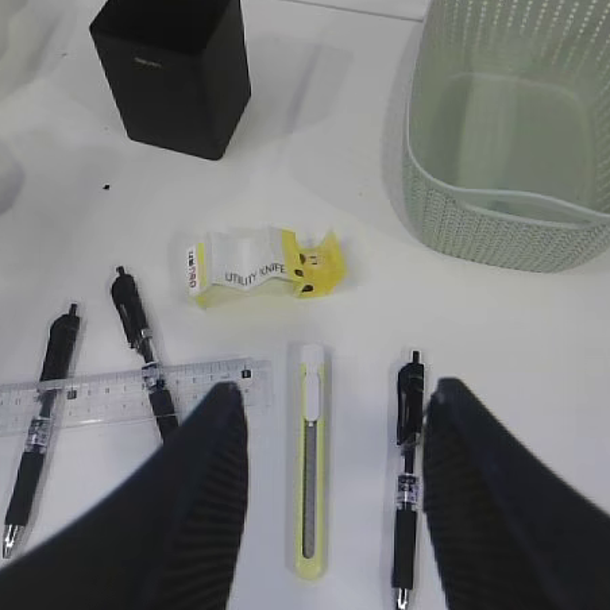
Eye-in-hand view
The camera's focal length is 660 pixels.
is the green basket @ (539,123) left of the jaws
Reply YES or NO.

NO

Tell me whether the jaws would still fall short of the green basket once pushed 90 cm along their axis. Reply YES or NO.

NO

